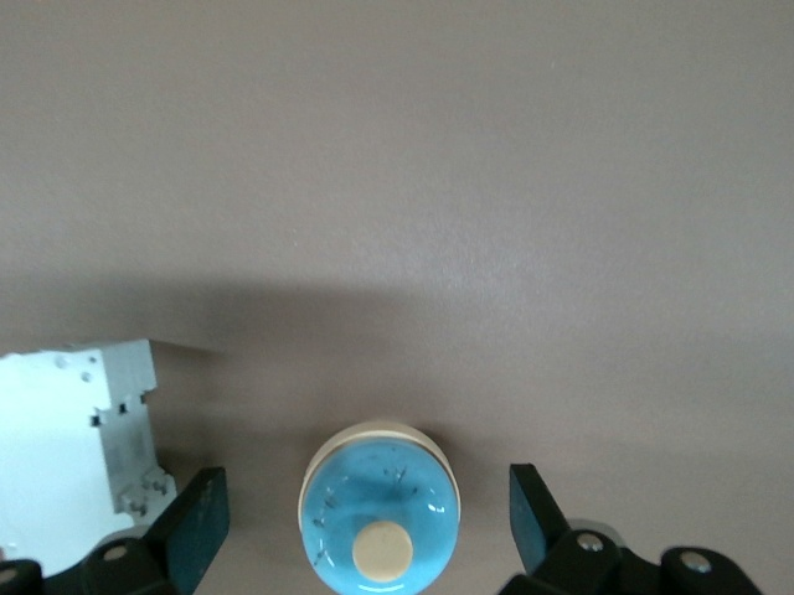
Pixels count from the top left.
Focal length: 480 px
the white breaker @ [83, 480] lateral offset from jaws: left: 9 centimetres
